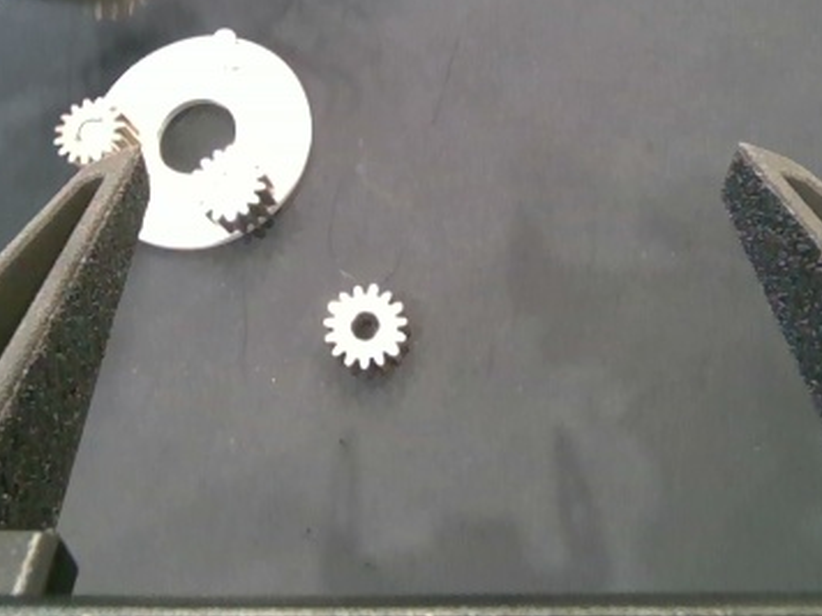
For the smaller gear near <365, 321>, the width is 4.2 centimeters.
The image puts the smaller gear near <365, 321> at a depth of 38.6 centimeters.
